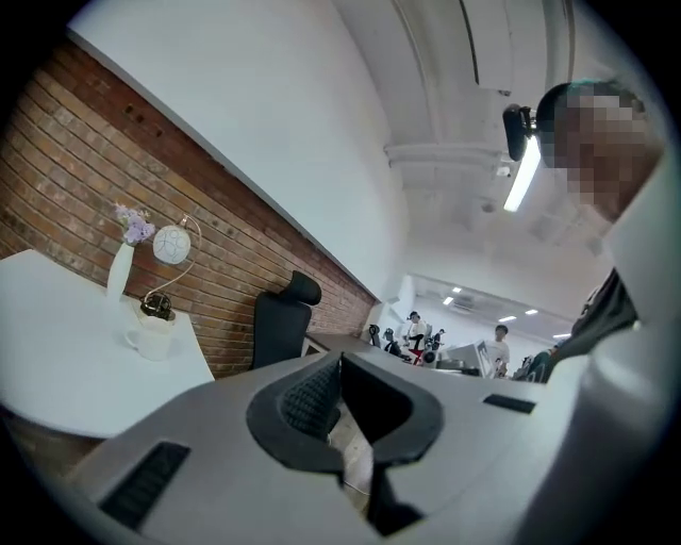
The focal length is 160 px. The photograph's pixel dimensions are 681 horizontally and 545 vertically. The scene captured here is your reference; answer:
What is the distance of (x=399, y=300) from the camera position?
113.14 inches

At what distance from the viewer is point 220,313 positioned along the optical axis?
739 mm

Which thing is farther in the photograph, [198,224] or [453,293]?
[453,293]

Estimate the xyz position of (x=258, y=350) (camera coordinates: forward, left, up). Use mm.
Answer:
(780, 459, -433)

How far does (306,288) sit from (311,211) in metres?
0.487

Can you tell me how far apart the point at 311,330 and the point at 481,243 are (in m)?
3.208

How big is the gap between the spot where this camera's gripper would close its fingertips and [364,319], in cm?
266.2

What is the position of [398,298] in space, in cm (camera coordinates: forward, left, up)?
(276.4, -102.6, -46.6)

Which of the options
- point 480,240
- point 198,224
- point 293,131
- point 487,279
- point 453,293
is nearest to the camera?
point 198,224

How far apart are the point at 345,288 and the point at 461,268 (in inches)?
84.94

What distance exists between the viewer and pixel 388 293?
2734 millimetres

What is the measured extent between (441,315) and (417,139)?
6.499m

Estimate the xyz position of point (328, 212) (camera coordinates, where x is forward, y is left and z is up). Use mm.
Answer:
(1060, 88, 414)

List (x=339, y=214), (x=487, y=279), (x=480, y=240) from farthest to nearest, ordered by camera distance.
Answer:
(x=480, y=240)
(x=487, y=279)
(x=339, y=214)

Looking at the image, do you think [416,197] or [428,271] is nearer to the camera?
[416,197]

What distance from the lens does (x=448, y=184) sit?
6.150 ft

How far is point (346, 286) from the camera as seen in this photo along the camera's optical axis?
5.950 ft

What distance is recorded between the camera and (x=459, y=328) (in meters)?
5.454

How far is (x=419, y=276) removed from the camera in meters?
2.743

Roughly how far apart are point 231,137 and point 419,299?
750.3 cm

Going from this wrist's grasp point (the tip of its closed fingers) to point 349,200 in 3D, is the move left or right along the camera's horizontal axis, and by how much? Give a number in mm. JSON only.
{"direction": "right", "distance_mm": 59}

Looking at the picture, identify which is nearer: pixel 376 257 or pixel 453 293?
pixel 376 257

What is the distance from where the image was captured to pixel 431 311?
621.2 centimetres

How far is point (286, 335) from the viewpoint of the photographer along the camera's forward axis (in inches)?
38.79

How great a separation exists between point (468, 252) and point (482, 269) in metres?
0.394

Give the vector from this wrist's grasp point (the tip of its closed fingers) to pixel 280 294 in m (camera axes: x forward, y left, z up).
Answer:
(0.774, 0.356, -0.071)

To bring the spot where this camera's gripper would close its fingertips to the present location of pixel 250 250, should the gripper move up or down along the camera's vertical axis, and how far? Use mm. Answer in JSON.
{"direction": "up", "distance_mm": 175}
